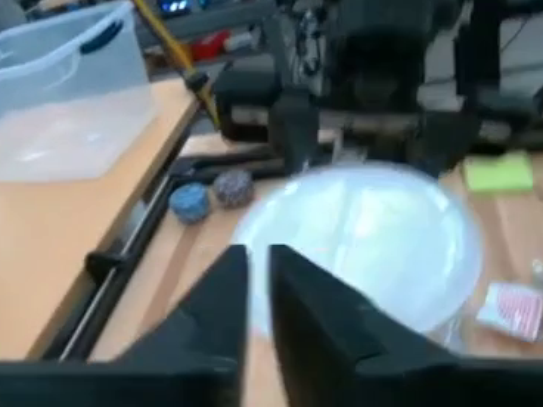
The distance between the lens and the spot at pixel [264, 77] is 30.9 cm.
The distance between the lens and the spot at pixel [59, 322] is 61.4 cm.
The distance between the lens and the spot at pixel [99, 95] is 84.2 cm.
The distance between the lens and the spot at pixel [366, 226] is 18.3 cm.
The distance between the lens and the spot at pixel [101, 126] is 86.7 cm.
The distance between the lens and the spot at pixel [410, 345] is 6.4 cm.
